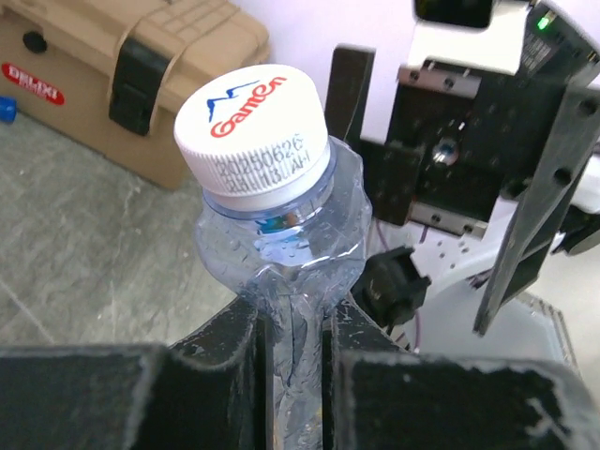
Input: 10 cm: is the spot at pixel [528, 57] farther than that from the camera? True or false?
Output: True.
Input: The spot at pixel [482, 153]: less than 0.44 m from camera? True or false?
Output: True.
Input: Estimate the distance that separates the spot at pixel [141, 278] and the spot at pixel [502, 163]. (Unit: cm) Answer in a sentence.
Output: The distance from the spot at pixel [141, 278] to the spot at pixel [502, 163] is 42.6 cm.
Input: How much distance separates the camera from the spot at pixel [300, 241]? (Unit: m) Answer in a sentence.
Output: The spot at pixel [300, 241] sits 0.108 m from the camera.
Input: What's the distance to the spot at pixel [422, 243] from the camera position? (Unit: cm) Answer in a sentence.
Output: The range from the camera to the spot at pixel [422, 243] is 51.3 cm.
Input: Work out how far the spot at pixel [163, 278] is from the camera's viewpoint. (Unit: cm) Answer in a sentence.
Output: The spot at pixel [163, 278] appears at a camera distance of 51.0 cm.
